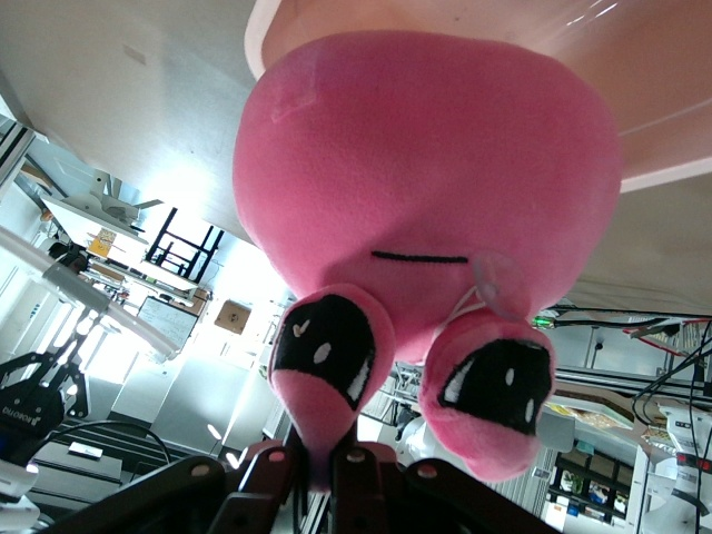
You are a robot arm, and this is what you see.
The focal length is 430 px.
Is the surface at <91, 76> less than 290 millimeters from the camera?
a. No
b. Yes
a
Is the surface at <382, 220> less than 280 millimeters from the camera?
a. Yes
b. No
a
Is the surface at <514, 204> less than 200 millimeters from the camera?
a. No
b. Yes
b
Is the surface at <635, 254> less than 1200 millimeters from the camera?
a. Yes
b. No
a
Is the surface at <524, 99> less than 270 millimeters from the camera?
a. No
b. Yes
b
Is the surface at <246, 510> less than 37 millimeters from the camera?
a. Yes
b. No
b
